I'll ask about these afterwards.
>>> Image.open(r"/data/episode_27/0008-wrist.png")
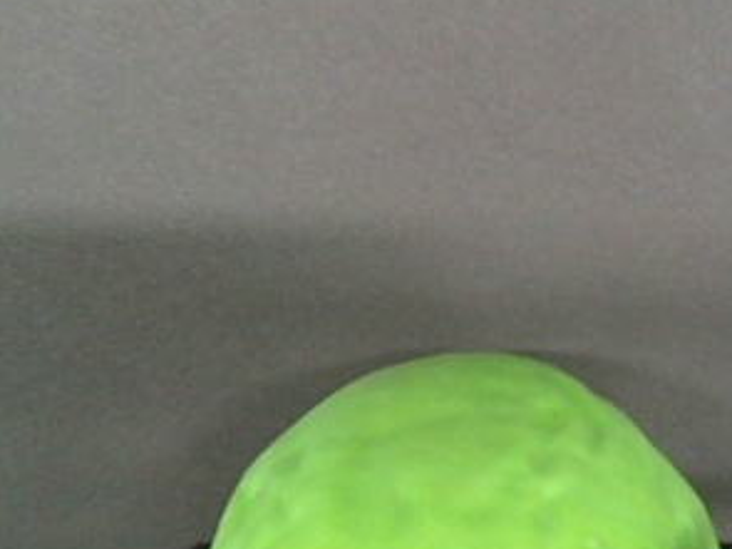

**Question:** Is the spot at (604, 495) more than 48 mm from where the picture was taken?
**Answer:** Yes

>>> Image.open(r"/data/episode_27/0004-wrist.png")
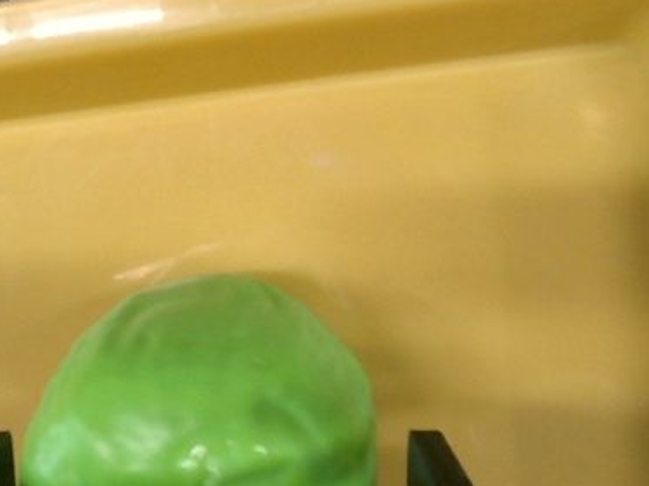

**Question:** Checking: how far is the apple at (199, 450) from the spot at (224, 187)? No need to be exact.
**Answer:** About 79 mm

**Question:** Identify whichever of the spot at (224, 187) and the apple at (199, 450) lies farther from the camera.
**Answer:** The spot at (224, 187)

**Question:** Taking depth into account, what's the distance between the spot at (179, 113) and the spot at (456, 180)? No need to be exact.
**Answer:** About 73 mm

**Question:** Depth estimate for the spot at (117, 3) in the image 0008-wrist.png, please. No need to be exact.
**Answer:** About 155 mm

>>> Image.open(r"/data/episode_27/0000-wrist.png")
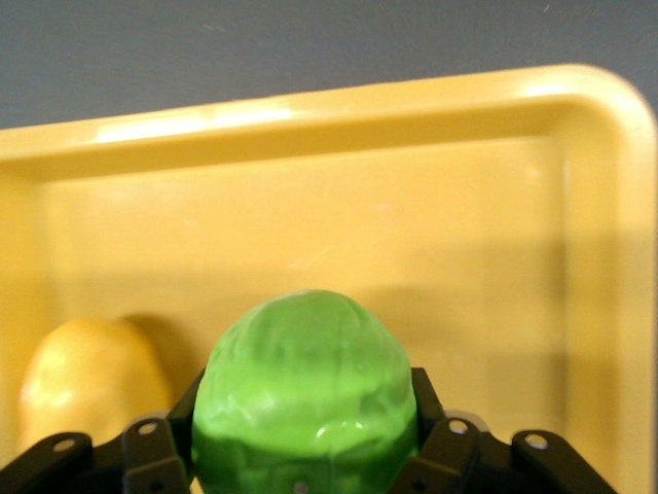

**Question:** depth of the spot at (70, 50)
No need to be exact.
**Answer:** About 210 mm

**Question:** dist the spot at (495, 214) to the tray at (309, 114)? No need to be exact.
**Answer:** About 100 mm

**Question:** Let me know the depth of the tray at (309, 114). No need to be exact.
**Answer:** About 173 mm

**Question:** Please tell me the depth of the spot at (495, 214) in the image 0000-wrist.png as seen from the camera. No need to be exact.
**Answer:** About 193 mm

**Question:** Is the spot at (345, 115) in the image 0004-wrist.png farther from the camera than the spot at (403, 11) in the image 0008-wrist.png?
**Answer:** Yes

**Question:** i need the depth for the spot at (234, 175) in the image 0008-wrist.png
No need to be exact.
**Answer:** About 159 mm

